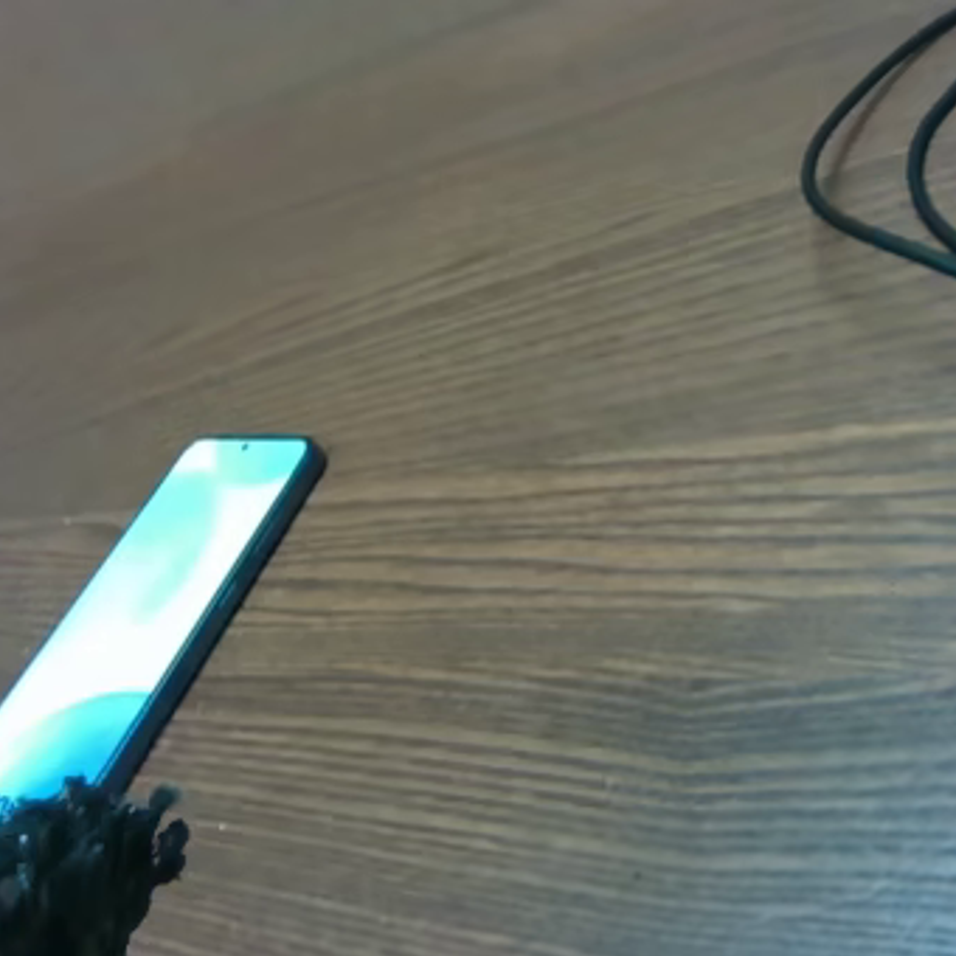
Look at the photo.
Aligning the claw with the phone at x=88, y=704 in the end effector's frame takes 158 millimetres left and 105 millimetres down.
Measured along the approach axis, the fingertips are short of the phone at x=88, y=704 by 159 millimetres.
